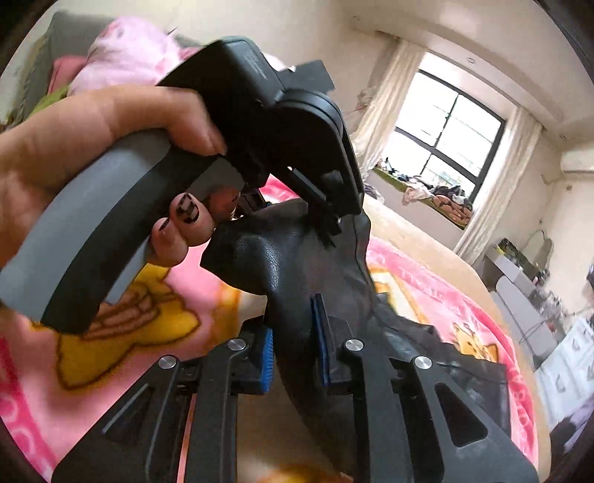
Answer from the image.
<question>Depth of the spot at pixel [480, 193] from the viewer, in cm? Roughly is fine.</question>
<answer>216cm</answer>
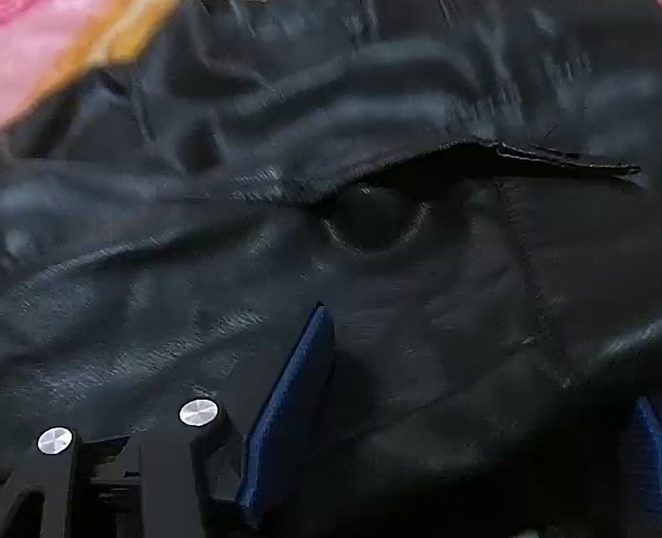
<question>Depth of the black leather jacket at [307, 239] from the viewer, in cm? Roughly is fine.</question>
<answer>17cm</answer>
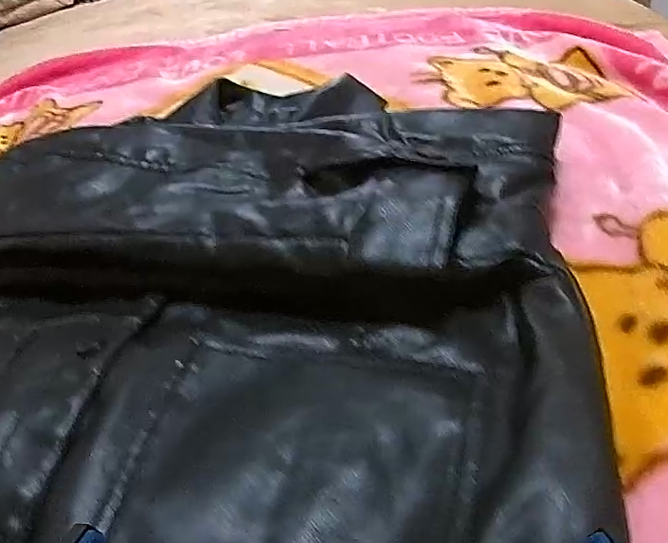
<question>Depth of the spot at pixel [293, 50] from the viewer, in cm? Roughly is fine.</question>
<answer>71cm</answer>
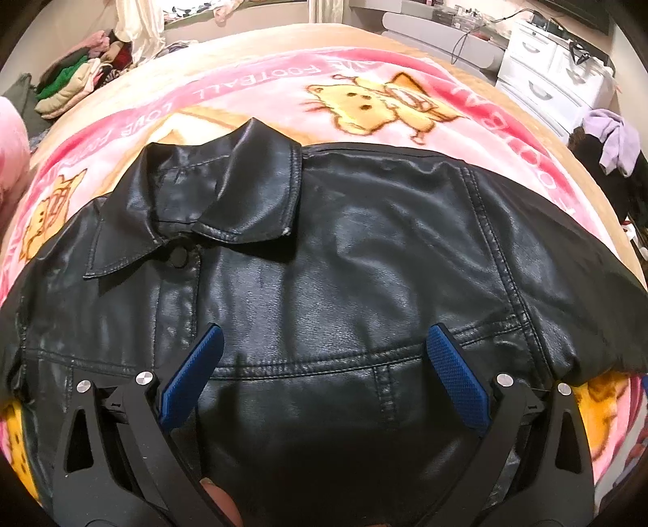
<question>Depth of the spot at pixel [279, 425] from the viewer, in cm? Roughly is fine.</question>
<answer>11cm</answer>
